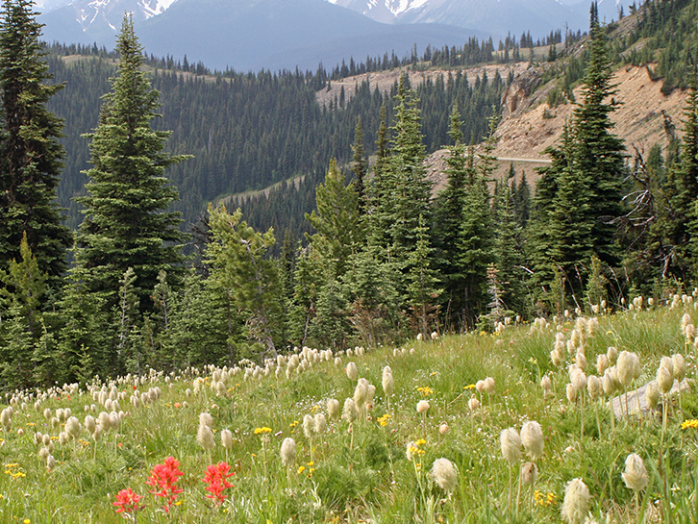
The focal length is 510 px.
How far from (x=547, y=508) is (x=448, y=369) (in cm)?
300

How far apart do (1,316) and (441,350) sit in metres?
23.5

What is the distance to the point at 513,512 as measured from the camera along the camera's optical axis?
1749 millimetres

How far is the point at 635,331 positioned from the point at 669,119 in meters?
35.2

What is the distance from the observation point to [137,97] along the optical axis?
31.5 meters

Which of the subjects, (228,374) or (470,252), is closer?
(228,374)

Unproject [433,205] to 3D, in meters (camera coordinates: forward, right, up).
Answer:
(35.11, 5.80, 3.92)

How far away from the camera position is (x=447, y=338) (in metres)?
8.54

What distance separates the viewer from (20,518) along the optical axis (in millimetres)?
2674

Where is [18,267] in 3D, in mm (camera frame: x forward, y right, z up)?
(20881, -13595, -236)

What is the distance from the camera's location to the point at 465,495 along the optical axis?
2.18 metres

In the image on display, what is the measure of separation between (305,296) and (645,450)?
33515 millimetres

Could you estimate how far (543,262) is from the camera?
3211 centimetres

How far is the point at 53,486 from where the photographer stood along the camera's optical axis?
3687 mm

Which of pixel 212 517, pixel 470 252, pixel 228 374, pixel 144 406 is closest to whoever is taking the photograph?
pixel 212 517

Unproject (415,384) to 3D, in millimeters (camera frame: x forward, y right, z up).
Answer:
(5072, 662, -1211)

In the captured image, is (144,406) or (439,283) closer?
(144,406)

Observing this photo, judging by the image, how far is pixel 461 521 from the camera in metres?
1.99

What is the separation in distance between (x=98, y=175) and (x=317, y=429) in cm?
3107

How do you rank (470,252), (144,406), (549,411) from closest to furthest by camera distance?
(549,411)
(144,406)
(470,252)

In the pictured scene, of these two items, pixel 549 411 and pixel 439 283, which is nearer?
pixel 549 411

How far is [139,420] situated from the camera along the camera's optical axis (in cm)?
515

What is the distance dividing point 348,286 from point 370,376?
15888 mm
